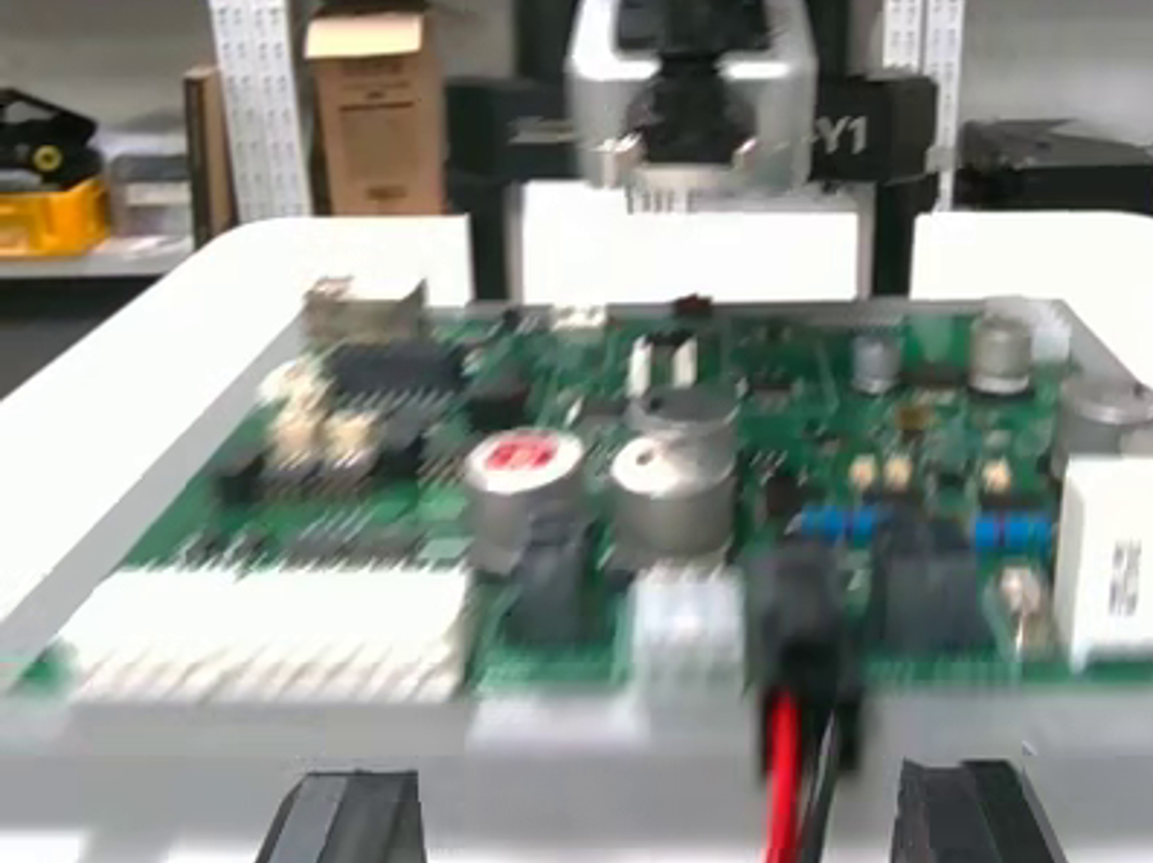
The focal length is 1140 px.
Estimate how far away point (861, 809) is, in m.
0.15
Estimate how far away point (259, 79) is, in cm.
249.2
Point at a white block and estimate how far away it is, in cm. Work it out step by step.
Location: (1125, 544)
Endpoints: (1114, 656), (1134, 459)
Span in the image = sqrt((1134 - 1114)**2 + (656 - 459)**2) = 198 px
Actual span ~ 2.8 cm
Depth = focal length * actual span / span in the image = 1140 * 2.8 / 198 = 16.1 cm
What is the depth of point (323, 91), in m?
2.53
